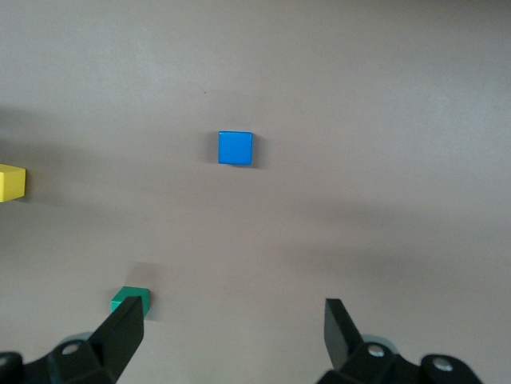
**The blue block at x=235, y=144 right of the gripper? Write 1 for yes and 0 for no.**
0

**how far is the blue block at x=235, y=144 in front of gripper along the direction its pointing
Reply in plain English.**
About 31.6 cm along the axis.

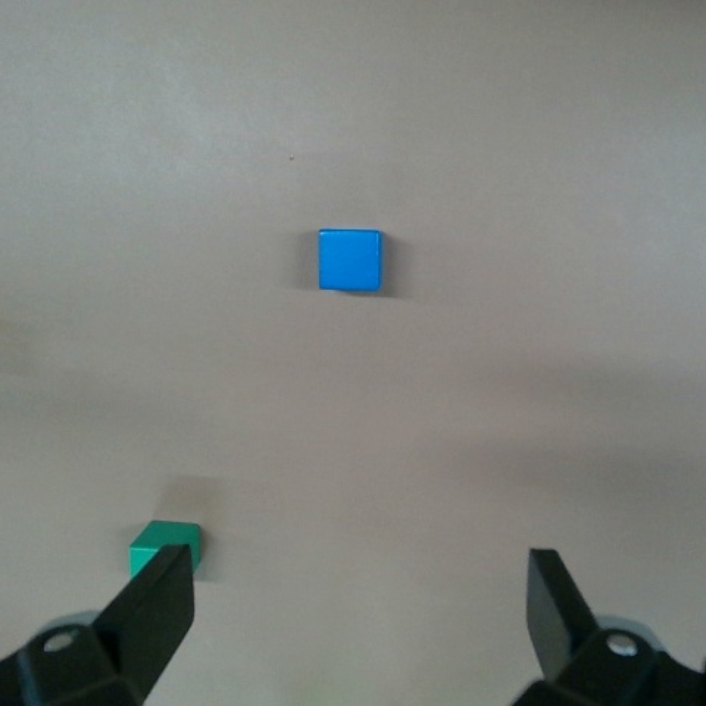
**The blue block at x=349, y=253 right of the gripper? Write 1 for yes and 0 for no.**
0

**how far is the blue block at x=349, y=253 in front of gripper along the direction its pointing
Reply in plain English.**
About 31.5 cm along the axis.

